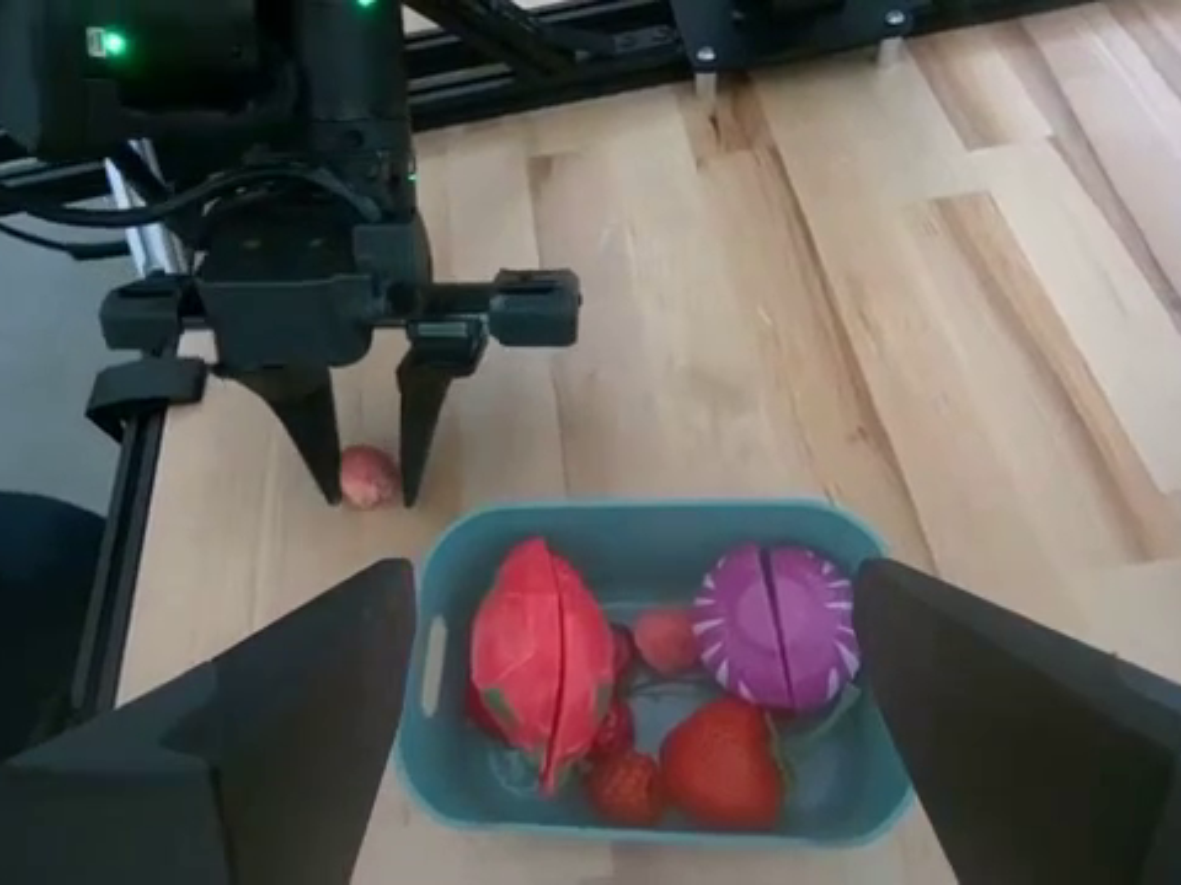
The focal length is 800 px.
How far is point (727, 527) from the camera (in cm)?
27.2
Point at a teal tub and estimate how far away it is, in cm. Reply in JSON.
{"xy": [628, 522], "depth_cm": 27.6}
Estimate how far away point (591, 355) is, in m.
0.383
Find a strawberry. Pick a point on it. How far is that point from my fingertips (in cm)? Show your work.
Where the fingertips would meet: at (651, 582), depth ~ 10.9 cm
Strawberry: at (722, 758), depth ~ 25.1 cm
Forward = object depth - fingertip depth = 25.1 - 10.9 = 14.2 cm
Right of the fingertips ~ 3.6 cm
Down from the fingertips ~ 8.0 cm
Distance = sqrt(forward**2 + right**2 + down**2) = sqrt(14.2**2 + 3.6**2 + 8.0**2) = 16.7 cm
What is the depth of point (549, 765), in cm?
24.8
